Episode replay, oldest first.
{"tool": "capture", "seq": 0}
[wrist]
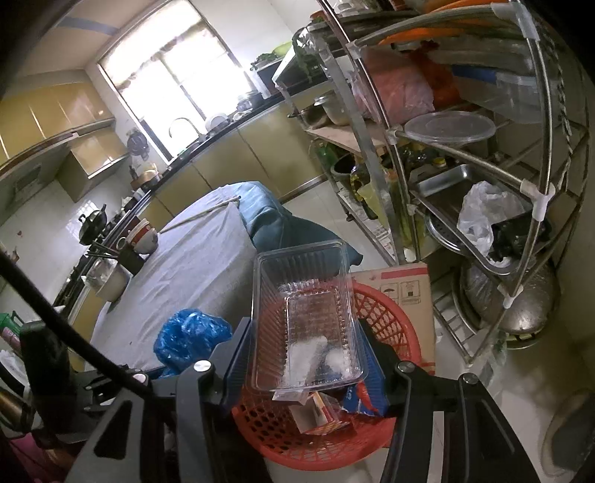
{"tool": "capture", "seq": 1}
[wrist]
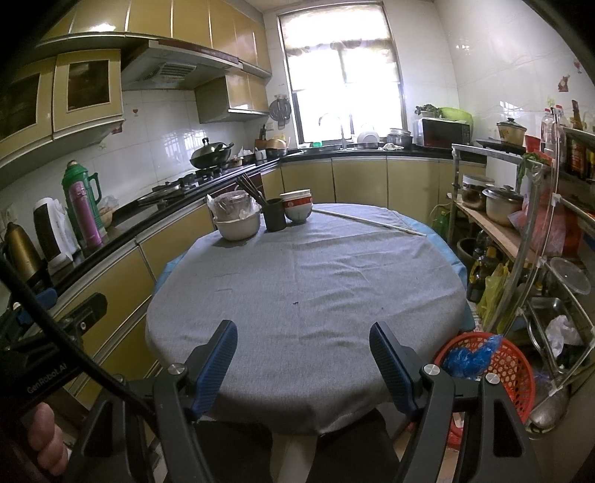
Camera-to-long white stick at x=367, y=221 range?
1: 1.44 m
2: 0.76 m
2: 0.76 m
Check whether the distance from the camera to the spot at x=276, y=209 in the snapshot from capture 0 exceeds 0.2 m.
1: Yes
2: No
1: Yes
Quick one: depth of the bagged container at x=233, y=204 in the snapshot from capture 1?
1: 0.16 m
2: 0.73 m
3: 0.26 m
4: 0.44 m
2: 0.73 m
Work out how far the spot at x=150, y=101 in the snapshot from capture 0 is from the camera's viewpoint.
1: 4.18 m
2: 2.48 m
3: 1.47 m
3: 1.47 m
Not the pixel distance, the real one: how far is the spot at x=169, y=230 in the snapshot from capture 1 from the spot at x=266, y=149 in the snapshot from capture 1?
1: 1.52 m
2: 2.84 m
1: 1.52 m
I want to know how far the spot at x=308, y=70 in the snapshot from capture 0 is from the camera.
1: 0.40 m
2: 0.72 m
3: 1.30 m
3: 1.30 m
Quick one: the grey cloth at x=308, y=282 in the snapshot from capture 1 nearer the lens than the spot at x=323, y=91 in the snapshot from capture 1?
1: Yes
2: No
1: Yes
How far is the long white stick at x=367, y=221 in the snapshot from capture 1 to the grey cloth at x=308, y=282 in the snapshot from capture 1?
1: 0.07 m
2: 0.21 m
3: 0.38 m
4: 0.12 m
3: 0.38 m
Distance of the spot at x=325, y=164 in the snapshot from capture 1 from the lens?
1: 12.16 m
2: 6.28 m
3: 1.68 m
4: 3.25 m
3: 1.68 m
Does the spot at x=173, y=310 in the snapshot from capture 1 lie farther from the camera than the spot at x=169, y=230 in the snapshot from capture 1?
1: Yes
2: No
2: No
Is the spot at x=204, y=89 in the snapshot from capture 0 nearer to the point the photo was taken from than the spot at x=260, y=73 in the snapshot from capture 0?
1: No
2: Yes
1: No
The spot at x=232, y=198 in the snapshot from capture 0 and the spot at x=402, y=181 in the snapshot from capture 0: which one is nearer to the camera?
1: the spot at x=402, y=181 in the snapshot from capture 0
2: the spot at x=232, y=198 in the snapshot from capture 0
1: the spot at x=402, y=181 in the snapshot from capture 0
